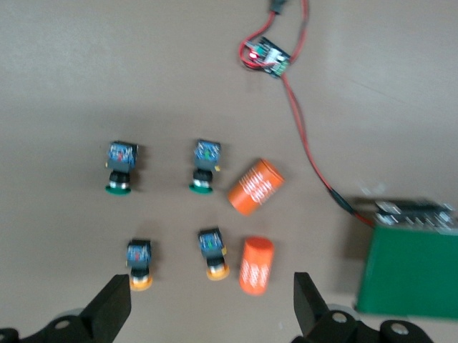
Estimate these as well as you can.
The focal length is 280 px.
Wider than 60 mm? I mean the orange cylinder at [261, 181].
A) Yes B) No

B

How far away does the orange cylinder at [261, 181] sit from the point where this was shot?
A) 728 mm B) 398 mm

B

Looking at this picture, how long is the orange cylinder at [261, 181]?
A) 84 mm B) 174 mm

A

